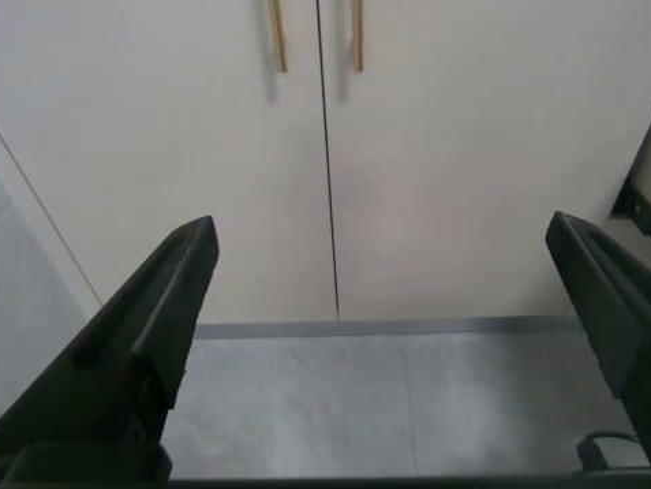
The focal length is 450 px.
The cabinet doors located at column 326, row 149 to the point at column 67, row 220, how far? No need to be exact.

~37 cm

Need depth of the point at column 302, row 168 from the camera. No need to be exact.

~58 cm

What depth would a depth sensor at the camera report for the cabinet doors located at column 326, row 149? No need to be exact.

~56 cm

